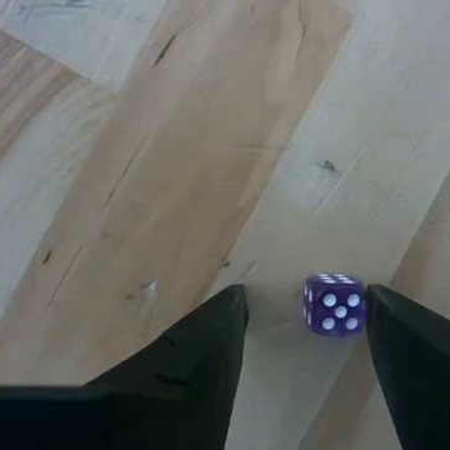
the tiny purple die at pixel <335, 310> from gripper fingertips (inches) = 0.6
